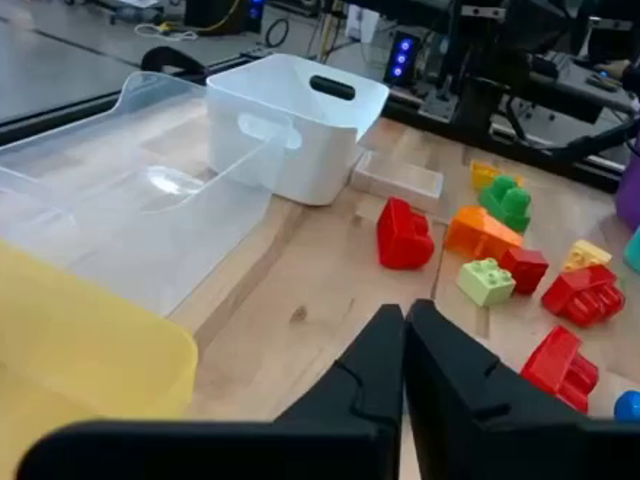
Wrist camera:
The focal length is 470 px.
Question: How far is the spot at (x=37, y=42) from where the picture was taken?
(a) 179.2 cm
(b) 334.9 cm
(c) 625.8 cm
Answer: (b)

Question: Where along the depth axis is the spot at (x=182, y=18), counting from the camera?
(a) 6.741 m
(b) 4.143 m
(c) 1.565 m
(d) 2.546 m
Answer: (b)

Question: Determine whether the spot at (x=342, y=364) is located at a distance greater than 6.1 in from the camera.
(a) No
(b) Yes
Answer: (a)

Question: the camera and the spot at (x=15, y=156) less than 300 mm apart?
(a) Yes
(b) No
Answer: (b)

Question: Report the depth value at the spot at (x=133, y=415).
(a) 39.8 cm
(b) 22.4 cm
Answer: (b)

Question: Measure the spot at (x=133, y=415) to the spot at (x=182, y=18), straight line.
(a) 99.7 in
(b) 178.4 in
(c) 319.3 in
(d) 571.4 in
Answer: (b)

